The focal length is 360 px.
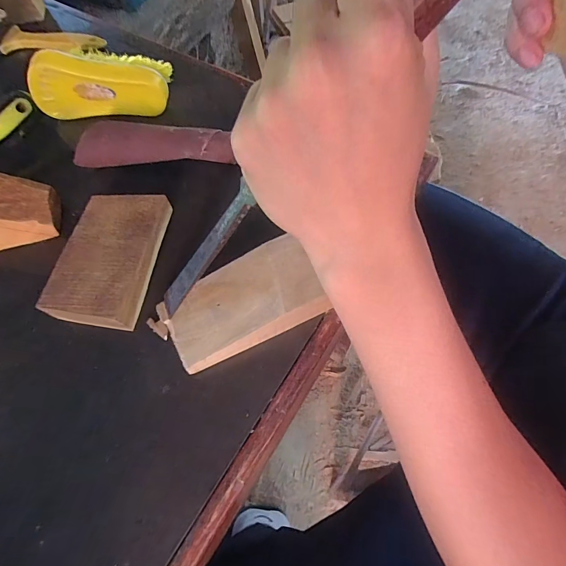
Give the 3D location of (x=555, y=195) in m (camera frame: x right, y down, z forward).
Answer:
(0.910, -0.293, 1.192)

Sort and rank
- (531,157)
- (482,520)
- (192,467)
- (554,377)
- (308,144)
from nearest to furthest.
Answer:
(308,144), (482,520), (192,467), (554,377), (531,157)

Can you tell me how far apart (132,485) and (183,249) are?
0.565 feet

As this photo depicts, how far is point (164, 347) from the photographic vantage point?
0.256 metres

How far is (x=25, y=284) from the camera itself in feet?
0.899

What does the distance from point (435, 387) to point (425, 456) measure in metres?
0.037

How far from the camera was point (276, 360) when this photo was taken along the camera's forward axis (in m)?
0.251

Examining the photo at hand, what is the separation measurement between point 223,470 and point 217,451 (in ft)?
0.038

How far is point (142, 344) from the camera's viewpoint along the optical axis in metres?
0.257

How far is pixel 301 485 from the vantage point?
835mm

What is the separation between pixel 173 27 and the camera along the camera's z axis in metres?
0.811

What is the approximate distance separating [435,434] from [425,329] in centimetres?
5.0

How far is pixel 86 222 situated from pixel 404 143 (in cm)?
24.1

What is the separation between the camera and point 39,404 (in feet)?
0.790

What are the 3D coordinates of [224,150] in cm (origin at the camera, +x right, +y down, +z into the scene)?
(-5.3, -11.9, 31.8)

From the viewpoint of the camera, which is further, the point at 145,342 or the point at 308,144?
the point at 145,342

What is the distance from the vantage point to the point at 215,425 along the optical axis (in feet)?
0.768

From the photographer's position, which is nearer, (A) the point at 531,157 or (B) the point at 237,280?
(B) the point at 237,280

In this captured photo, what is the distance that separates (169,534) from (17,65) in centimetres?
52.8

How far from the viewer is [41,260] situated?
28.9cm

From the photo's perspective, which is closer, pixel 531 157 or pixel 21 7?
pixel 21 7

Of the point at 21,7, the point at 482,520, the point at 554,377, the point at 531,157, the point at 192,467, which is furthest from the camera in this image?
the point at 531,157

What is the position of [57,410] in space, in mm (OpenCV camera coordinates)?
(-151, 85, 240)
